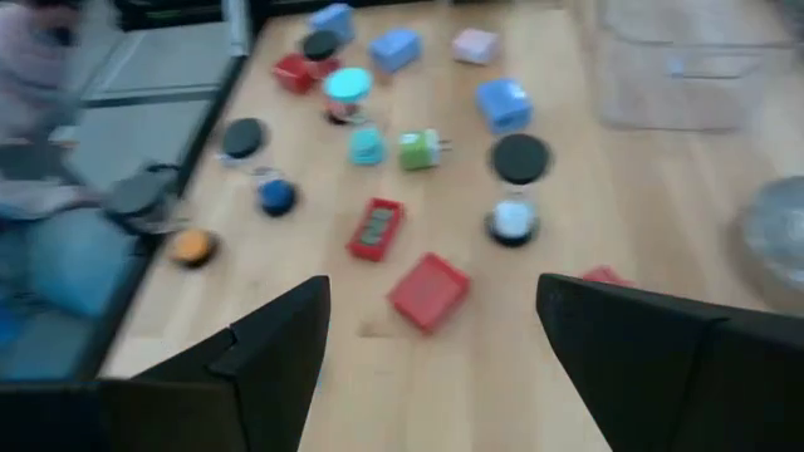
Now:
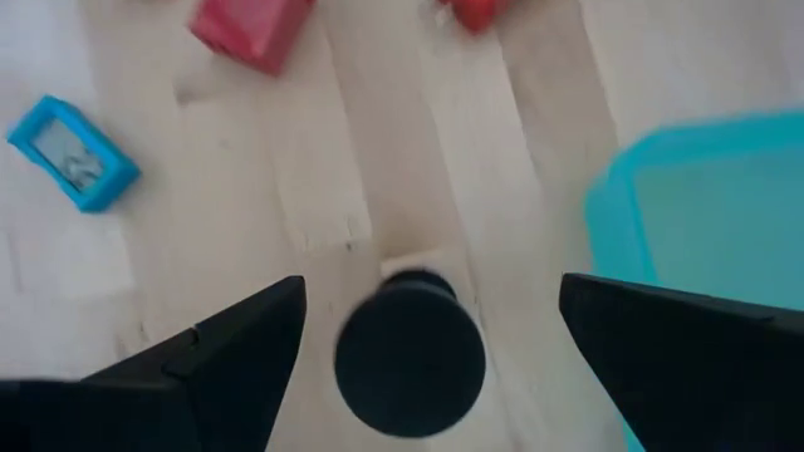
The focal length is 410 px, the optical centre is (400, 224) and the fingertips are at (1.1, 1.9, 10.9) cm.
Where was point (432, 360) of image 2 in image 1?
out of view
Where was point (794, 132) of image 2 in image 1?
out of view
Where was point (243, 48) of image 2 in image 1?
[418, 317]
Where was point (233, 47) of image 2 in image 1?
[414, 314]
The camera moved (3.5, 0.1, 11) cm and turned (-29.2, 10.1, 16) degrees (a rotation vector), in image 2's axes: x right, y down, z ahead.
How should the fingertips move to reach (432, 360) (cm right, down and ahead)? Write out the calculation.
Match in image 1: out of view, so can't triangulate
Estimated depth ≈ 12.8 cm
Right of the camera = (x - centre x) × depth / focal length = (432 - 400) × 12.8 / 410 = 1.0 cm
Down from the camera = (y - centre y) × depth / focal length = (360 - 224) × 12.8 / 410 = 4.2 cm
Offset = (right, down, depth) - fingertips = (1.0, 4.2, 12.8) - (1.1, 1.9, 10.9) = (-0.1, 2.3, 1.9) cm
Between the fingers? no
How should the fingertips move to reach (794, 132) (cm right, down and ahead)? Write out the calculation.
Match in image 1: out of view, so can't triangulate
Estimated depth ≈ 21.1 cm
Right of the camera ≈ 20.6 cm
Down from the camera ≈ -4.8 cm
Offset = (right, down, depth) - fingertips = (20.6, -4.8, 21.1) - (1.1, 1.9, 10.9) = (19.5, -6.7, 10.2) cm
Between the fingers? no
